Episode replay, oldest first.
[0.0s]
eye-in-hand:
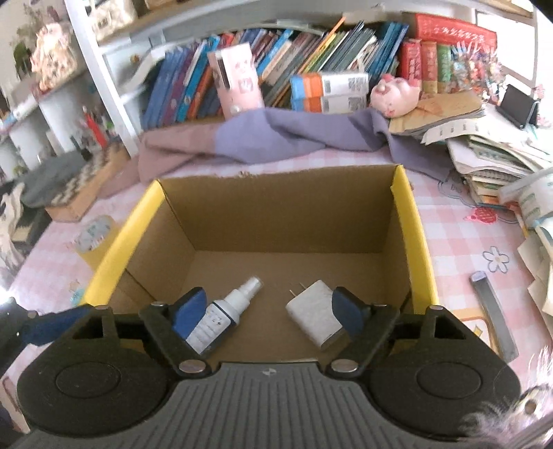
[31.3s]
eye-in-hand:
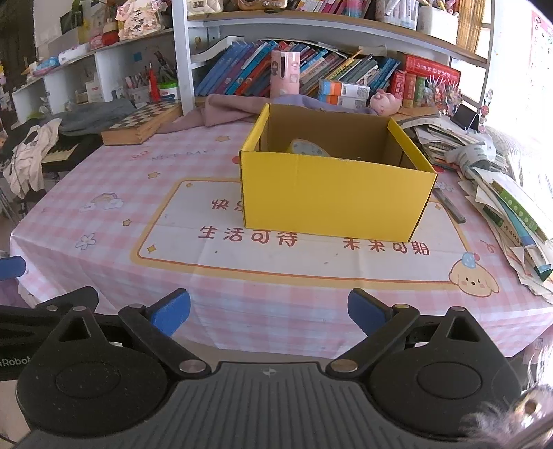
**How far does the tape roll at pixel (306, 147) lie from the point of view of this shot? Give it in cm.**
39.4 cm.

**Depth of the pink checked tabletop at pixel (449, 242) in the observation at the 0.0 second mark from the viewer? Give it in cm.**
26.4 cm.

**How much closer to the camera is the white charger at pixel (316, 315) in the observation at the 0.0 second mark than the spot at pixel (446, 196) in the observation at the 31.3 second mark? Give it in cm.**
22.4 cm.

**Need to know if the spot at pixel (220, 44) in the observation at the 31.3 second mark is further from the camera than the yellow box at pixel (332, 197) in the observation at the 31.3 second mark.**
Yes.

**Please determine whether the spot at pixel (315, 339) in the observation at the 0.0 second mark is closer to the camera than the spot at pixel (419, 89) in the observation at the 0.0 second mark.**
Yes.

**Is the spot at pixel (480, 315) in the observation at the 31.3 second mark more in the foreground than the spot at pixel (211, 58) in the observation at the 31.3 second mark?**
Yes.

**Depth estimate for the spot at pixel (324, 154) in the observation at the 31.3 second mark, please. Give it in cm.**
41.0 cm.

